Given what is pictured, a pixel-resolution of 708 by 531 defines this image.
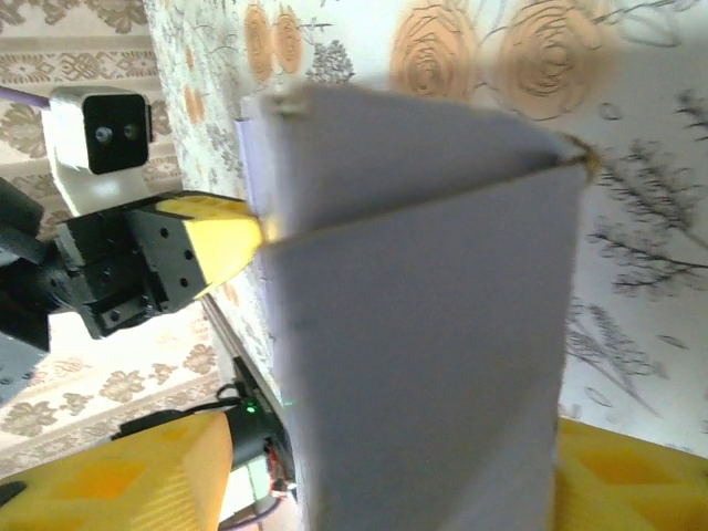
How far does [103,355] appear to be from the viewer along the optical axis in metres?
0.690

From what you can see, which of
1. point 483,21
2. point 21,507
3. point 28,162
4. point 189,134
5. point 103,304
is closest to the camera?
point 21,507

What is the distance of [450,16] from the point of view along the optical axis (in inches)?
4.71

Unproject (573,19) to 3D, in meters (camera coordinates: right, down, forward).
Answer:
(0.047, -0.053, 0.092)

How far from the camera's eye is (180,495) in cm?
6.9

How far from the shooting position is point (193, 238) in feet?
0.712

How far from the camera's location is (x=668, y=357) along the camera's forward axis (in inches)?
3.68

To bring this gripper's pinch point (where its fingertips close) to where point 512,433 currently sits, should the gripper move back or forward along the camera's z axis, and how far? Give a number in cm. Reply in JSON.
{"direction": "back", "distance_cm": 3.0}

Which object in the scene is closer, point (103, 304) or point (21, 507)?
point (21, 507)

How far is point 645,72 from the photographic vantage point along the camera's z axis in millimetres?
83

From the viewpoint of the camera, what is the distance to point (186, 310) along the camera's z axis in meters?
0.742

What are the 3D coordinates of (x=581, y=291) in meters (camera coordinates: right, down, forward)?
(0.056, 0.007, 0.108)

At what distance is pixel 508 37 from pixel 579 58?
2.1cm

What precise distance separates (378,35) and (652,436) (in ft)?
0.472

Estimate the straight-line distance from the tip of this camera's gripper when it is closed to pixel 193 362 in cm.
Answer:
76.7

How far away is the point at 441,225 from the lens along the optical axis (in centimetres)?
5.2

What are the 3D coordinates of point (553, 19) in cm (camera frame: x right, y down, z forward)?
(4.4, -5.5, 9.6)

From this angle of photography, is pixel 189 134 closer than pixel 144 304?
No

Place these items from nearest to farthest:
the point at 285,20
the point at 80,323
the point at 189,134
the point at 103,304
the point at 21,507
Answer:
the point at 21,507
the point at 285,20
the point at 103,304
the point at 189,134
the point at 80,323

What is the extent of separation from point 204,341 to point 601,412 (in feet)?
2.488

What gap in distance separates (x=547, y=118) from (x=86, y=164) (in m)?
0.226

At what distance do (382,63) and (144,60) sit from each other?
0.558m

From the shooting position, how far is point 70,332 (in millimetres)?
651

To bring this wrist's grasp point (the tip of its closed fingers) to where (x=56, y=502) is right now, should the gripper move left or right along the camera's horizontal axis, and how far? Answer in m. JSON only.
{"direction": "left", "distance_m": 0.042}

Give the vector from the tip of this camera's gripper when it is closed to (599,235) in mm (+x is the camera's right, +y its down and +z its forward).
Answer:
(55, -43, 7)

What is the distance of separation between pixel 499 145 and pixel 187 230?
0.192 meters

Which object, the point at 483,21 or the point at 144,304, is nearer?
the point at 483,21
